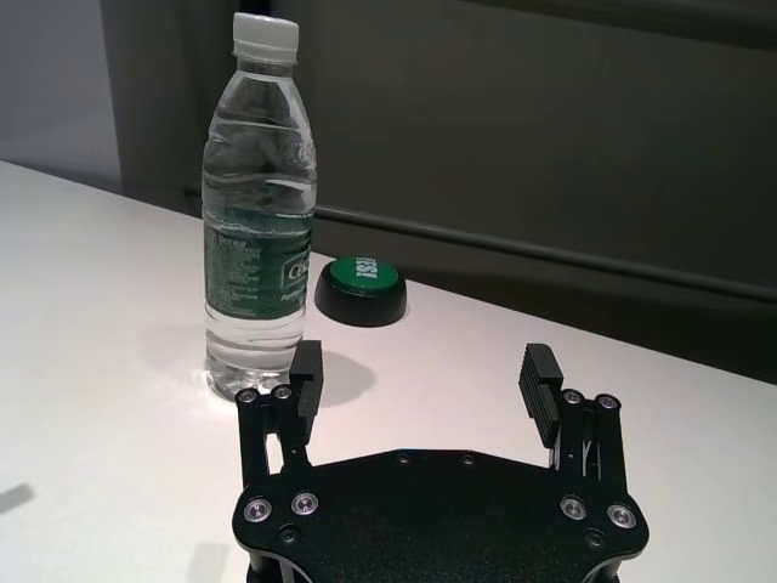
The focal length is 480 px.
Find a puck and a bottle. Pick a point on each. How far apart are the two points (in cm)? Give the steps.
Puck: at (361, 290), depth ≈ 40.0 cm
Bottle: at (257, 210), depth ≈ 24.4 cm
Difference in the image plane ≈ 5.8 cm
Depth difference = 40.0 - 24.4 = 15.6 cm
Distance = sqrt(difference in the image plane^2 + depth difference^2) = sqrt(5.8^2 + 15.6^2) = 16.6 cm
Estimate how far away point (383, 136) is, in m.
0.904
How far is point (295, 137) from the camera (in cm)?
24.3
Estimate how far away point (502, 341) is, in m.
0.408
